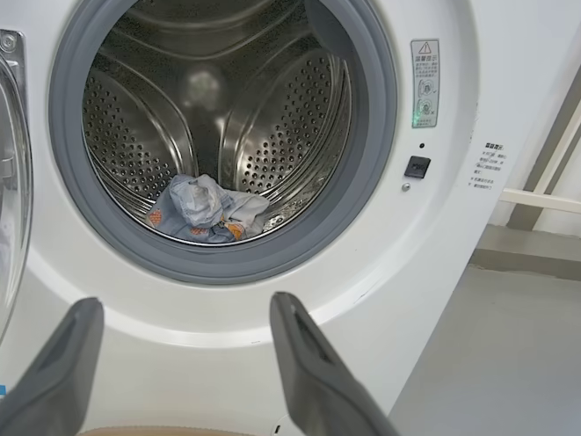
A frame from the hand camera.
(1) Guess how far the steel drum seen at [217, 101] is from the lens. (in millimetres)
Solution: Roughly 661 millimetres
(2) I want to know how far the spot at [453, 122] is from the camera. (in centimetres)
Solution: Roughly 43.7 centimetres
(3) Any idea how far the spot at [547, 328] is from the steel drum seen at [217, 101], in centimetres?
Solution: Roughly 103.0 centimetres
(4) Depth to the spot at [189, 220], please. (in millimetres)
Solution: Roughly 495 millimetres
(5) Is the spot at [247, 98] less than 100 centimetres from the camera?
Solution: Yes
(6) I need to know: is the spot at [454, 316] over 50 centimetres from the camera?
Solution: Yes
